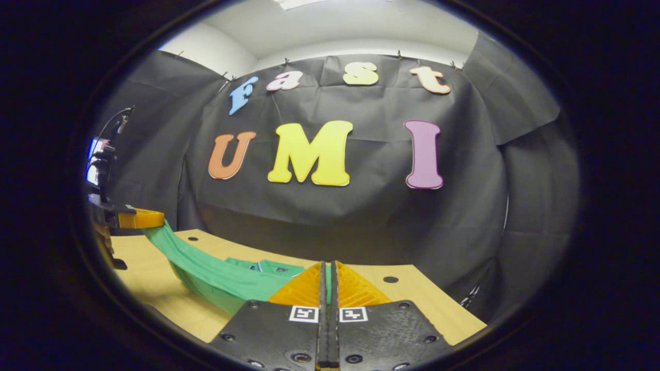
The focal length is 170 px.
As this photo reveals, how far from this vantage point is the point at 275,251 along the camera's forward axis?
0.647 meters

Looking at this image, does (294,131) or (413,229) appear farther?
(294,131)

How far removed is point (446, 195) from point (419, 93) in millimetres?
584

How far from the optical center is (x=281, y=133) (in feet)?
2.286

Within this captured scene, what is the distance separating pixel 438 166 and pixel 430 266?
45.5 cm

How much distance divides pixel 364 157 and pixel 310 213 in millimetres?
308

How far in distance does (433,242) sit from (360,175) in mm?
422

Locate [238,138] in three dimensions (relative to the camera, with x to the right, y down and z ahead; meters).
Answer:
(-0.501, -0.320, 0.747)

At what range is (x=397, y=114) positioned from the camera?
609mm

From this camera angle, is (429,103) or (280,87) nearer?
(429,103)

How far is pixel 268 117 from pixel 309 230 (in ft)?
2.220

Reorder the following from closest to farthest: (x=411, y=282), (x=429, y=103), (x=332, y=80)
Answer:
(x=411, y=282)
(x=429, y=103)
(x=332, y=80)

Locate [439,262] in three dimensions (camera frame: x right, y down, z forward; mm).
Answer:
(439, 330, 503)

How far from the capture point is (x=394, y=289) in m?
0.396

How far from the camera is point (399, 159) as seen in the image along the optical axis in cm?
56.1

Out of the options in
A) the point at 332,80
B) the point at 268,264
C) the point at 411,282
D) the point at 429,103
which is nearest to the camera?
the point at 411,282

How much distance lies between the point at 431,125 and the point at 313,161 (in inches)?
20.56

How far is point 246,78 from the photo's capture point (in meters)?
0.866

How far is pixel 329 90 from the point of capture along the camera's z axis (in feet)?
2.319

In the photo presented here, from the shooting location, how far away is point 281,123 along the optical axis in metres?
0.712

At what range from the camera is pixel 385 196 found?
56.3 centimetres

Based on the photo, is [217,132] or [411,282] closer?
[411,282]

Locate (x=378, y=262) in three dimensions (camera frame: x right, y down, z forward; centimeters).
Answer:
(18.9, 33.0, 59.4)
